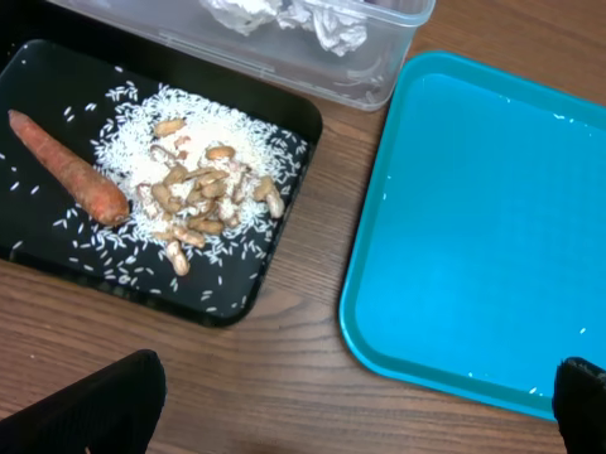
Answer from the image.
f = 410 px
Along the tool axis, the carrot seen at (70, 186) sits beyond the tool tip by 19.8 cm.
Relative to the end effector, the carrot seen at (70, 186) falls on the left.
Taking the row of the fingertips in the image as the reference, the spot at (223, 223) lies above it.
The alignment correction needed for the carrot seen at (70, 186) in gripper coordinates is 20.4 cm left and 2.7 cm down.
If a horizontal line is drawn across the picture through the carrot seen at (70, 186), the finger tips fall below it.
